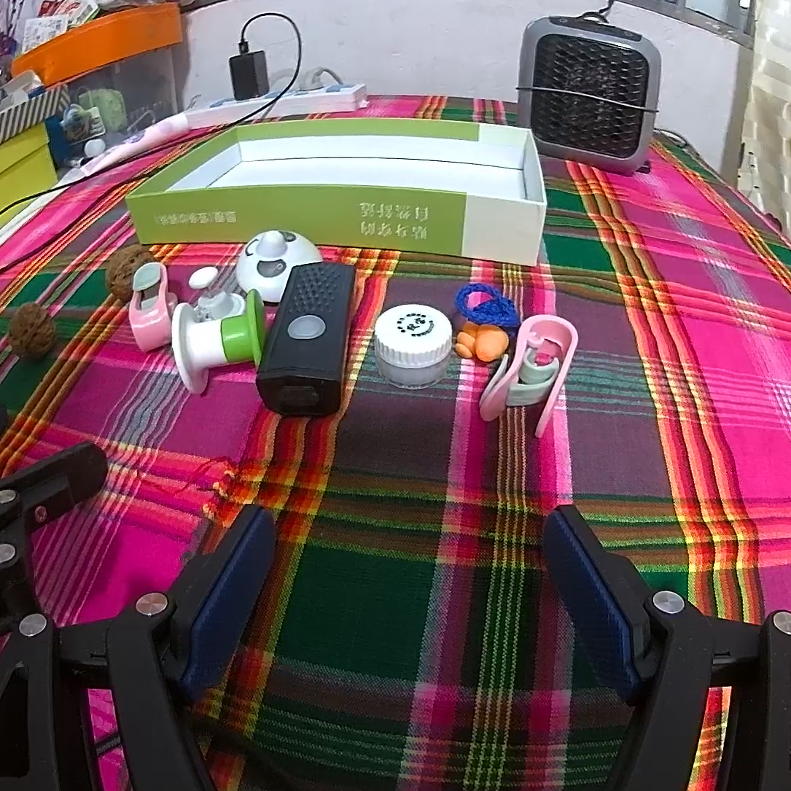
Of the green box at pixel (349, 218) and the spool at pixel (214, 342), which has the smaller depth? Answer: the spool
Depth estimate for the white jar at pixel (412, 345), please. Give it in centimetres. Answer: 14.6 cm
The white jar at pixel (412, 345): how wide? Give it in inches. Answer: 1.0 in
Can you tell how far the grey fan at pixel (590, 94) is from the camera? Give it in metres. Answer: 0.274 m
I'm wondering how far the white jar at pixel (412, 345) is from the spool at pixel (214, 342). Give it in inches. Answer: 2.7 in
